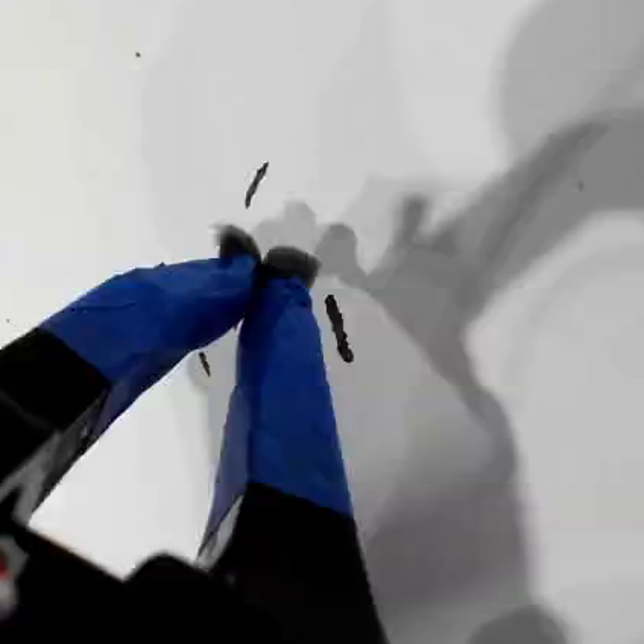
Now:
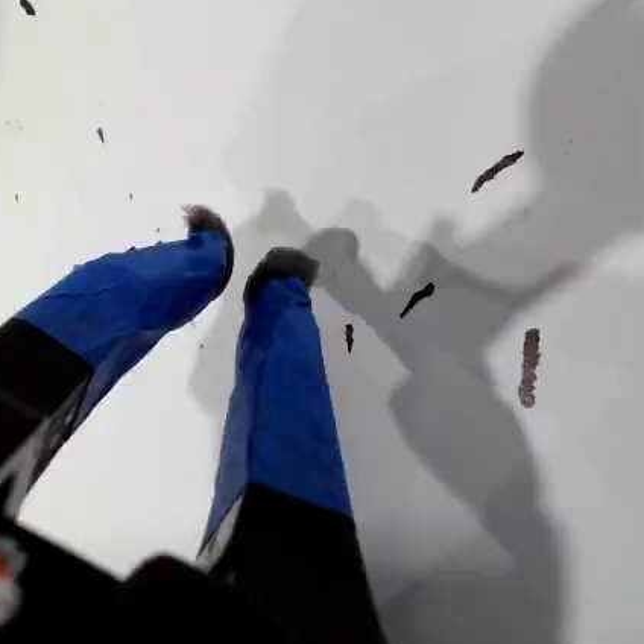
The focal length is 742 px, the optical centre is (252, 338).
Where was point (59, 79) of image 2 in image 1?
out of view
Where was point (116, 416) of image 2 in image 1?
[55, 516]
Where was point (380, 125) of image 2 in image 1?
[163, 186]
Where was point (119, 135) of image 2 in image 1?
out of view
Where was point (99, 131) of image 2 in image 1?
out of view
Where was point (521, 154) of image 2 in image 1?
[265, 164]
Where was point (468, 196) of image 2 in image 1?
[243, 212]
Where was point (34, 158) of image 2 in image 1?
out of view
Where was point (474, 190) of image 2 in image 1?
[245, 205]
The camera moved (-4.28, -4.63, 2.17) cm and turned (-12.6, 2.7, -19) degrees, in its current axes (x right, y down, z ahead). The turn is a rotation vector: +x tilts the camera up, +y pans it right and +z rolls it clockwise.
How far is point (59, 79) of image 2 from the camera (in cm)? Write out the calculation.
In image 1: out of view, so can't triangulate
Estimated depth ≈ 21.9 cm
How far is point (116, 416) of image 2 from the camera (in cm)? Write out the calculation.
In image 1: (55, 516)
Lens distortion: small
Without the rotation = (55, 516) rotated by (12.6, -2.7, 19) degrees = (1, 275)
Disparity in y = 275 − 416 = -141 px
Pixels from centre = 275 − 338 = -63 px
Depth = (focal length × move down − pixels from centre × move ahead) / disparity = (742 × (-4.63) − (-63) × 2.17) / (-141) = (-3435.46 − (-136.71)) / (-141) = -3298.75 / (-141) = 23.4 cm
